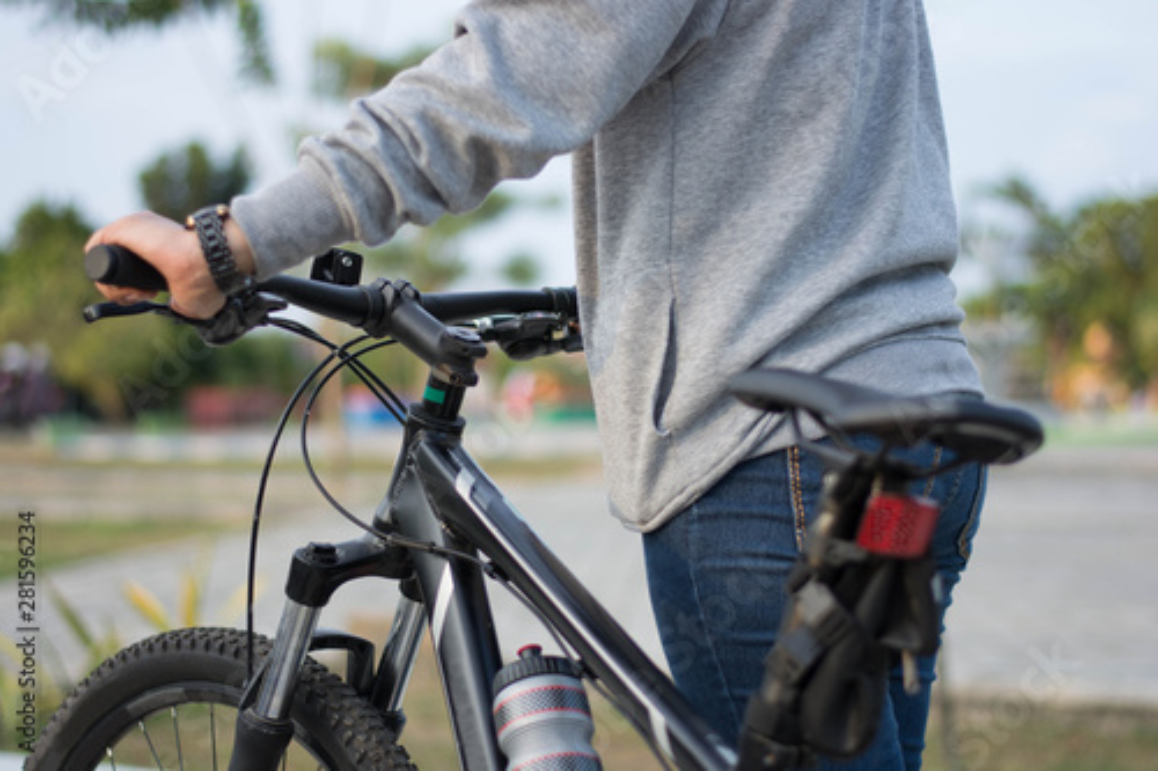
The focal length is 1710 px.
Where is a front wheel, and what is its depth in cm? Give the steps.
Position in the image: (202, 714)
Endpoints: (59, 709), (383, 723)
Apparent span = √((383 - 59)² + (723 - 709)²) = 324 px
Real span ≈ 31.5 cm
Distance = focal length × real span / apparent span = 1710 × 31.5 / 324 = 166.2 cm
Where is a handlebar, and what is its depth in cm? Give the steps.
Position in the image: (374, 306)
Endpoints: (86, 269), (573, 348)
Apparent span = √((573 - 86)² + (348 - 269)²) = 493 px
Real span ≈ 43.2 cm
Distance = focal length × real span / apparent span = 1710 × 43.2 / 493 = 149.8 cm
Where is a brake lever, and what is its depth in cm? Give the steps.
Position in the image: (126, 311)
Endpoints: (84, 313), (177, 313)
Apparent span = 177 - 84 = 93 px
Real span ≈ 7.9 cm
Distance = focal length × real span / apparent span = 1710 × 7.9 / 93 = 145.3 cm
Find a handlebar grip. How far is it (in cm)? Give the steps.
Position in the image: (121, 269)
Endpoints: (84, 255), (167, 285)
Apparent span = √((167 - 84)² + (285 - 255)²) = 88 px
Real span ≈ 6.8 cm
Distance = focal length × real span / apparent span = 1710 × 6.8 / 88 = 132.1 cm
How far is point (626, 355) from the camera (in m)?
1.456
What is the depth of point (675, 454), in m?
1.447
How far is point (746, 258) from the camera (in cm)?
141.5
